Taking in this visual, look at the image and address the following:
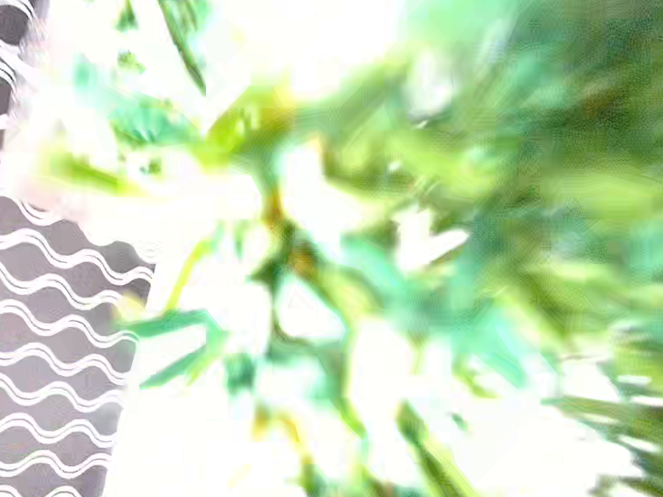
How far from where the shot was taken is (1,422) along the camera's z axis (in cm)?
46.2

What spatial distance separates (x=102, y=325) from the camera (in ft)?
1.850

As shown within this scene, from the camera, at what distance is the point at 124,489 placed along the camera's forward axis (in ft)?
1.545

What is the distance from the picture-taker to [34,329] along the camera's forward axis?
1.629 ft

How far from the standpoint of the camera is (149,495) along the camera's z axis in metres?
0.437

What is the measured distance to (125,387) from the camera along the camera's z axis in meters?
0.585

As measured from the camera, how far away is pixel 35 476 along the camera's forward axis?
491 millimetres

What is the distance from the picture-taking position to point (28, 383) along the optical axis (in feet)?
1.602

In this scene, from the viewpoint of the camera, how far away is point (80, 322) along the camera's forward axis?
1.775ft
